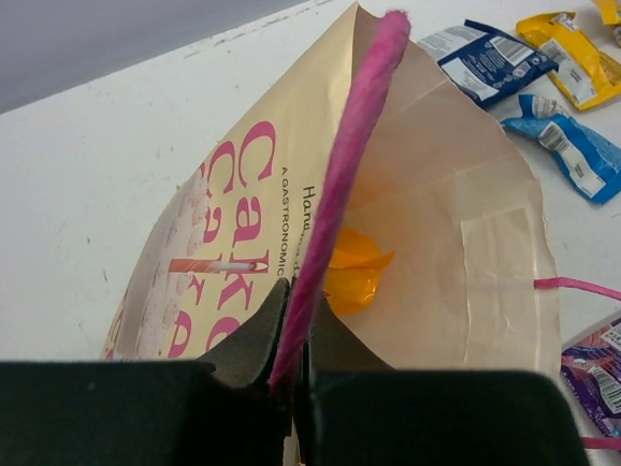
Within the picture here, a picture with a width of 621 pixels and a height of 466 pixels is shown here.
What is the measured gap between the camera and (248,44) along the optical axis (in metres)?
0.540

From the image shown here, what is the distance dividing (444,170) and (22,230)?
0.449 meters

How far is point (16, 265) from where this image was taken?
17.34 inches

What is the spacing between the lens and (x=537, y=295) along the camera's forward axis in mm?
217

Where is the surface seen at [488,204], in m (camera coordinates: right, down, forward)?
(0.101, -0.016, 0.235)

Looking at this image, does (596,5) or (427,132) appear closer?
(427,132)

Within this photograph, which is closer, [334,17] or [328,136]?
[328,136]

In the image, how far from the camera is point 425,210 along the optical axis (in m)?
0.251

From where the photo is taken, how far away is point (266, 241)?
0.529 ft

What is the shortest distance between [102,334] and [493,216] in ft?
1.184

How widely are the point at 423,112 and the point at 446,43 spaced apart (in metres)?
0.297

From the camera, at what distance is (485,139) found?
21.9 centimetres

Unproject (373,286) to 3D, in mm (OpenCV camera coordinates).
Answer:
(42, 35, 277)

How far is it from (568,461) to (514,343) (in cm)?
21.3

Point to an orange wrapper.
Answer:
(350, 271)

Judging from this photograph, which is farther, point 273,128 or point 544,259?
point 544,259

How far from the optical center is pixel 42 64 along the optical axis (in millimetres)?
542

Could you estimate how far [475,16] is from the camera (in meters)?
0.523
